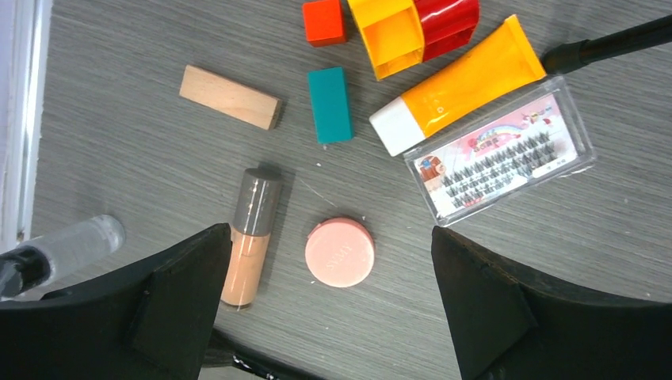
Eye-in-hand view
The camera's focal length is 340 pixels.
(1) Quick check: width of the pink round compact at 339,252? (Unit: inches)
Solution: 2
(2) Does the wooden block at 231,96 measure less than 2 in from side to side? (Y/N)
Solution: Y
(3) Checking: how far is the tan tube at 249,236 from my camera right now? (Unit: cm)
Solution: 26
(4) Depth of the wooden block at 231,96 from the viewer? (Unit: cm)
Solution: 25
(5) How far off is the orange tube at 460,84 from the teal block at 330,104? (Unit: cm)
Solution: 9
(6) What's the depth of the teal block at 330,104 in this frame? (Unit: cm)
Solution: 24
